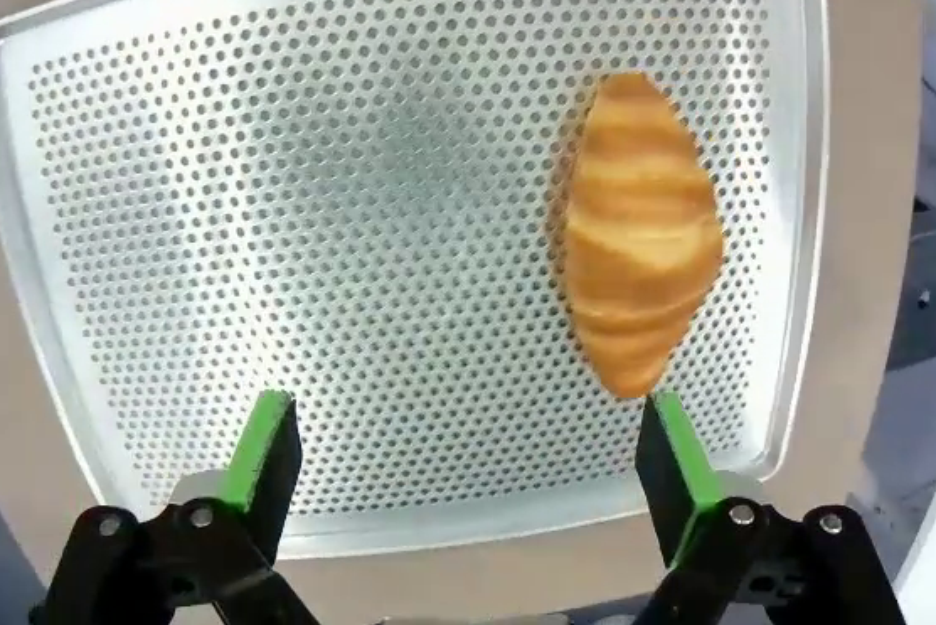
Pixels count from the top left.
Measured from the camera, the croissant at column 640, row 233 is 22.5 centimeters away.
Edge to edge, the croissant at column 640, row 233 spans 6.9 centimeters.
